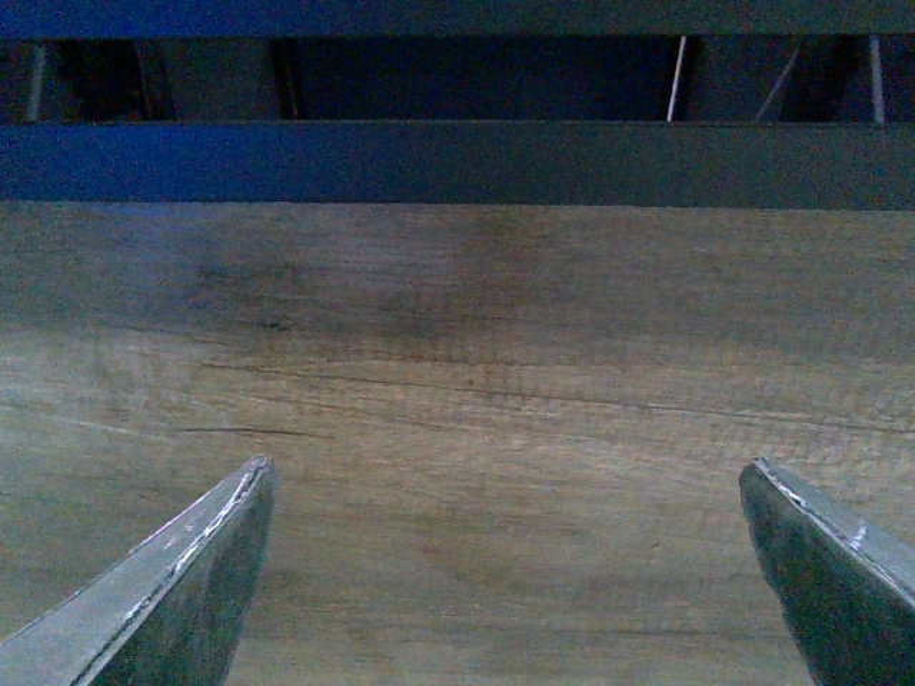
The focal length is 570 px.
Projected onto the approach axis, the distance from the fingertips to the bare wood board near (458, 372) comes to 110 mm.
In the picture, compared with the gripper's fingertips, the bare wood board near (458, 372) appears higher.
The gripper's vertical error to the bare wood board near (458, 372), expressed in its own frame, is 47 mm down.
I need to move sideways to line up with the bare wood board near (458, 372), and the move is 8 mm to the left.
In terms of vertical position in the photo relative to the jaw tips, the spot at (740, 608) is further down.
